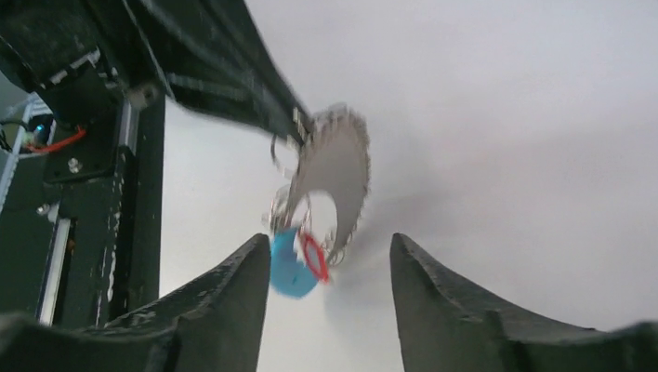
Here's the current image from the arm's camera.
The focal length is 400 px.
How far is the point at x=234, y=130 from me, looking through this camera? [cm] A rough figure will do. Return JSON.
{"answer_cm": 46}
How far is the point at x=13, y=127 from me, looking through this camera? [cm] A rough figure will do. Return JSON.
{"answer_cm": 47}
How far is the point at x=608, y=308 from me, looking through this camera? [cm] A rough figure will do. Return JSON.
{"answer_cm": 32}
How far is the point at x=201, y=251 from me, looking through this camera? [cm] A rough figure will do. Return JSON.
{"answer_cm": 37}
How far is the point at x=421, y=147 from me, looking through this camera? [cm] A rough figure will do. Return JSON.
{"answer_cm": 43}
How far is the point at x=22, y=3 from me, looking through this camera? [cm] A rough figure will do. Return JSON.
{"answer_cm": 35}
